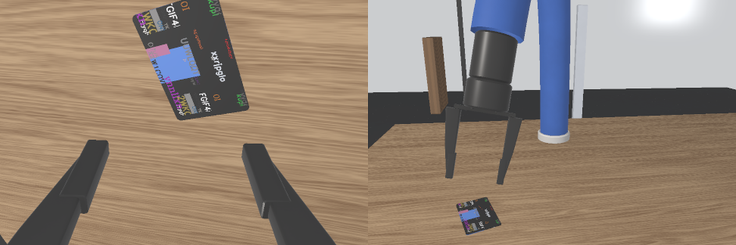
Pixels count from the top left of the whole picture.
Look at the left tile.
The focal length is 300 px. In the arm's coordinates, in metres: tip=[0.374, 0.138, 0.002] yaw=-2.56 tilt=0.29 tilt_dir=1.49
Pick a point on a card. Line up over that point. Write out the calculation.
Card: at (193, 57)
Going straight down, the gripper lands at: (194, 77)
Error right in the picture ≈ -0.002 m
Error up in the picture ≈ 0.016 m
Picture right, in the arm's axes = (cos(yaw), sin(yaw)) = (cos(-2.56), sin(-2.56)) = (-0.836, -0.549)
Picture up, in the arm's axes = (-sin(yaw), cos(yaw)) = (0.549, -0.836)
Move = error right · picture right + error up · picture up = -0.002 · (-0.836, -0.549) + 0.016 · (0.549, -0.836) = (0.010, -0.012) m
Target = tip + move = (0.374, 0.138) + (0.010, -0.012) = (0.384, 0.126) m
Distance to move = √(0.010² + (-0.012)²) = 0.016 m
Lined up to begin with (within 0.02 m)? 0.016 < 0.02, so yes
